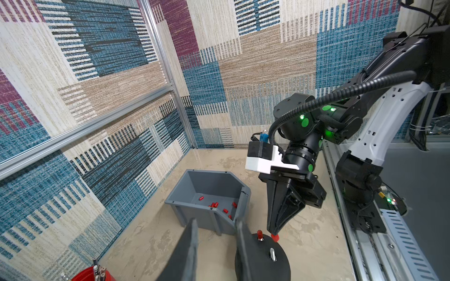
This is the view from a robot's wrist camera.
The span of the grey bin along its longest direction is 259 millimetres.
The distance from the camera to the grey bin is 605 millimetres.
